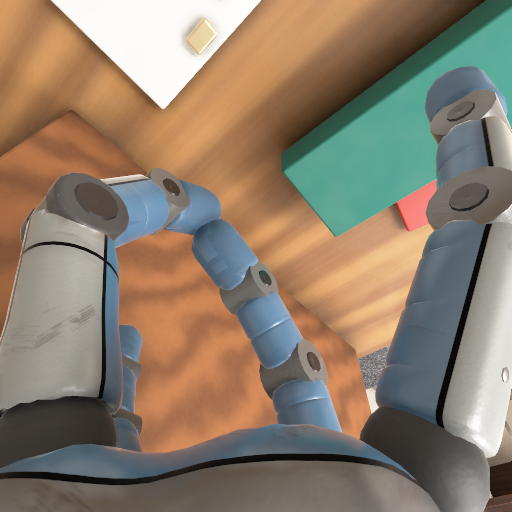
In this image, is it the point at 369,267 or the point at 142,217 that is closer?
the point at 142,217

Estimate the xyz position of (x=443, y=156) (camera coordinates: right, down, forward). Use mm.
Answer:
(39, -21, 72)

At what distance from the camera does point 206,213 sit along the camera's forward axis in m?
0.10

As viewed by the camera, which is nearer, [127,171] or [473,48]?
[473,48]

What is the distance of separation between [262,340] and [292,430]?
0.209 ft

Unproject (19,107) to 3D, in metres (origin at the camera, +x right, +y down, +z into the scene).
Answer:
(-0.171, -0.107, 0.248)

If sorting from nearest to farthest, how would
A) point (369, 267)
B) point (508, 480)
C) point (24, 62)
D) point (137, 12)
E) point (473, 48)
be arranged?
point (473, 48)
point (137, 12)
point (24, 62)
point (369, 267)
point (508, 480)

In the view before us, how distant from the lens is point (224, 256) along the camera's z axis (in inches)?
4.01

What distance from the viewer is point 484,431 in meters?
0.04

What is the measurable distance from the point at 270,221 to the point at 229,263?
207mm

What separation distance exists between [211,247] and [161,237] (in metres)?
0.15

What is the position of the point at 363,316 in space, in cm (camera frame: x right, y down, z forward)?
(12.0, 6.8, 38.3)

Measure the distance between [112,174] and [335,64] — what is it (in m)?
0.17

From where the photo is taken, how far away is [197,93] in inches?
9.45

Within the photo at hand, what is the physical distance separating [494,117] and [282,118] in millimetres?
197

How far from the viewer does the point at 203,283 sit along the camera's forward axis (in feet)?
0.84

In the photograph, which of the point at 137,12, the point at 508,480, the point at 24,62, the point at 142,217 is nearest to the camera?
the point at 142,217

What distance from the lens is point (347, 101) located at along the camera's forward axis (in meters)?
0.24

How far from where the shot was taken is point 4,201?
16.7 cm

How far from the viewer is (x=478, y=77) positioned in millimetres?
80

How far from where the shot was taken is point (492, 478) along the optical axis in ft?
8.24

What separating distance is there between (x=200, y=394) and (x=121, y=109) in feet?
0.67
